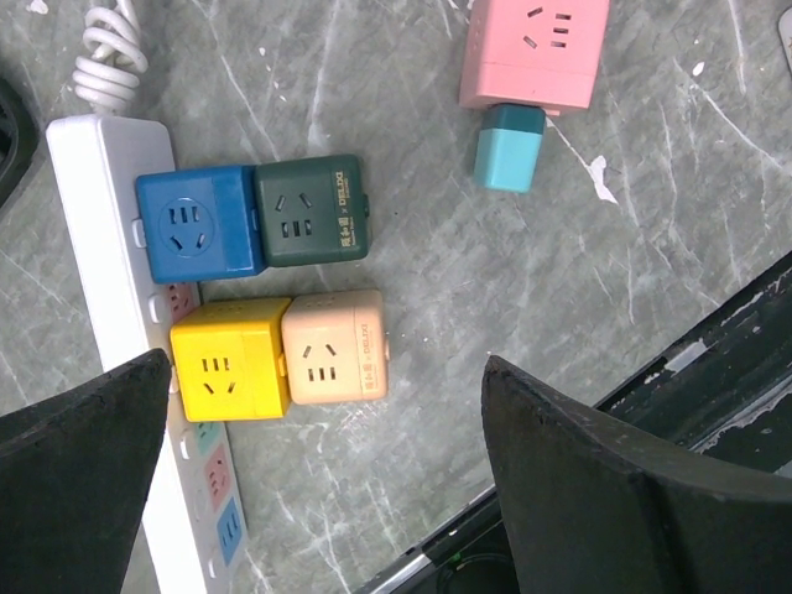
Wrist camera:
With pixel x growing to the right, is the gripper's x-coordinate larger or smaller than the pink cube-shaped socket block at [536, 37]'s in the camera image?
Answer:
smaller
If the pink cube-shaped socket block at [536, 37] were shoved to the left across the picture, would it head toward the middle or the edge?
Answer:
the middle
